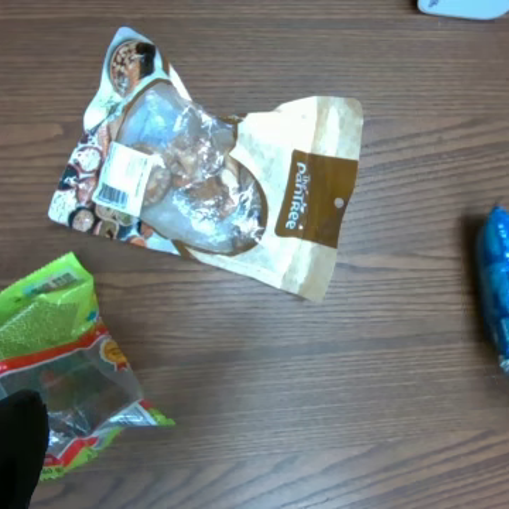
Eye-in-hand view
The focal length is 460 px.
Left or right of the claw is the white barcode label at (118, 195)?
left
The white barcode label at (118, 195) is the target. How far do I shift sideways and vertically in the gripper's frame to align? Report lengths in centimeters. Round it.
left 12 cm, down 4 cm
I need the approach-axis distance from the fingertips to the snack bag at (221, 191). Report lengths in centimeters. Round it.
27 cm
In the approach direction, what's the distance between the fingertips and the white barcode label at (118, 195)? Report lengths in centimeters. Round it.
26 cm
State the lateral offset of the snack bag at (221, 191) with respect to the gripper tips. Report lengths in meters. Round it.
left 0.05 m
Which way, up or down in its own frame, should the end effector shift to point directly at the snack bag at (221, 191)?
down
